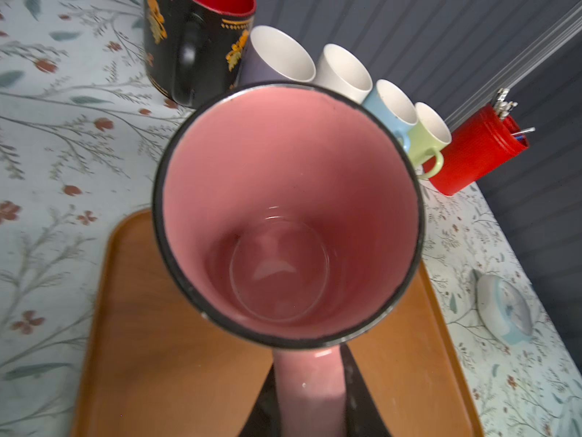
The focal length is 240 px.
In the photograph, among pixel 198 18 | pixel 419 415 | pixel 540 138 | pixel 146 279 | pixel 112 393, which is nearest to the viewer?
pixel 112 393

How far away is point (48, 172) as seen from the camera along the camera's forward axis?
0.220 metres

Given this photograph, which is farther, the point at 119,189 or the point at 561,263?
the point at 561,263

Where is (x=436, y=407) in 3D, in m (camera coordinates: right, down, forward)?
(0.168, 0.204, 0.268)

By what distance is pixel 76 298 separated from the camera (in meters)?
0.191

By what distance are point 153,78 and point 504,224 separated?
0.791 metres

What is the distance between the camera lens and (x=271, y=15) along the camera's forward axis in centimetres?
44.2

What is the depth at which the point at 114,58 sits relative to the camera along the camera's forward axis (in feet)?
0.982

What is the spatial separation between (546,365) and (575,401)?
75mm

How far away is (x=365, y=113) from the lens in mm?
92

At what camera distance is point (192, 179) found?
3.48 inches

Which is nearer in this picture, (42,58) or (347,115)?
(347,115)

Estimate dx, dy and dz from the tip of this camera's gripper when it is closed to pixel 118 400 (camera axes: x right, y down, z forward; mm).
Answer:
(-121, 62, 79)

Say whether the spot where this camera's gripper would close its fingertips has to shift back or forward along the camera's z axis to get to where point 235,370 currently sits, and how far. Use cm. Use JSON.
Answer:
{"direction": "forward", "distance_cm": 11.3}

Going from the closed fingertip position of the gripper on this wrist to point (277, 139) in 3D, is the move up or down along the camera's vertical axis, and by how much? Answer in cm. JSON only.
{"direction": "up", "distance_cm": 8.3}

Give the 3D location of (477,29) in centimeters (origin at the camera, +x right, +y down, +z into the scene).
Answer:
(40.3, -38.2, 49.5)

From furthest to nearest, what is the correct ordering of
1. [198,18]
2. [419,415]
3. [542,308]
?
[542,308]
[419,415]
[198,18]

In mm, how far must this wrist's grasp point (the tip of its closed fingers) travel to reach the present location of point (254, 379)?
143

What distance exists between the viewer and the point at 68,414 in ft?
0.539

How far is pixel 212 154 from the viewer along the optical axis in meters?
0.094

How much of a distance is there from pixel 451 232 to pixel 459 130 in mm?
192

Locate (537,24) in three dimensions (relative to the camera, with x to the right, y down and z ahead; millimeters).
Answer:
(550, -405, 500)

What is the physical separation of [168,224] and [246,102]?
1.90 inches

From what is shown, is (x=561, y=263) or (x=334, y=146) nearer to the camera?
(x=334, y=146)

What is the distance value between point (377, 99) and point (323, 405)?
360 mm

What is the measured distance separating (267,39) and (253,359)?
13.56 inches

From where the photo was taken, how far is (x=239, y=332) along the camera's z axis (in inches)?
2.44
